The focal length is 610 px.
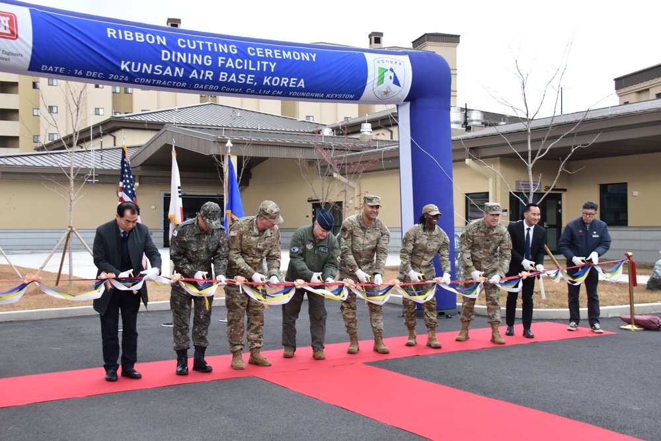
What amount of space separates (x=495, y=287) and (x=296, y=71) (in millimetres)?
4375

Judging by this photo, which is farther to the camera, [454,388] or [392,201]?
[392,201]

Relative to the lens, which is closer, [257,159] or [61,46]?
[61,46]

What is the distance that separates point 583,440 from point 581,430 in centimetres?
24

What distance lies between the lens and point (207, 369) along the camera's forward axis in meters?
6.67

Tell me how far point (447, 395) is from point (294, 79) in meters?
5.44

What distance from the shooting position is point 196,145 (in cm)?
2317

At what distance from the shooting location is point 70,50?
25.6 feet

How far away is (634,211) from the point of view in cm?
1889

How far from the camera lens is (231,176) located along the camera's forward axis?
45.5 feet

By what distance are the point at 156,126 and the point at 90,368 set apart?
30589 mm

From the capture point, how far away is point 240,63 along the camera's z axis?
889 cm

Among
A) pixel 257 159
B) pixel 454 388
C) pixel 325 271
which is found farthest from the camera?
pixel 257 159

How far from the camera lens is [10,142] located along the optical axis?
167ft

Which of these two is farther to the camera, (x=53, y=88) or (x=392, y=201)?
(x=53, y=88)

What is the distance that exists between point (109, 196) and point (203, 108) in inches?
413

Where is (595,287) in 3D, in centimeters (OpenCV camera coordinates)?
(406, 103, 927)

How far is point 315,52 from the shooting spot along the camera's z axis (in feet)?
31.6

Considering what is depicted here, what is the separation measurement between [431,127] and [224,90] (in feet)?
12.0

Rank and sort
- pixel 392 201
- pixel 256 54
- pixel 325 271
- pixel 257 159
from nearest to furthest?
pixel 325 271 < pixel 256 54 < pixel 392 201 < pixel 257 159

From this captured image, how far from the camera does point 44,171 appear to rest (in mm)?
27625

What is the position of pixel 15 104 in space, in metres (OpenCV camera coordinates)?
(-25.18, -9.30, 48.41)

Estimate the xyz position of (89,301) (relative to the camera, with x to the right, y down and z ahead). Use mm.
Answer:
(-4619, 1559, 11609)
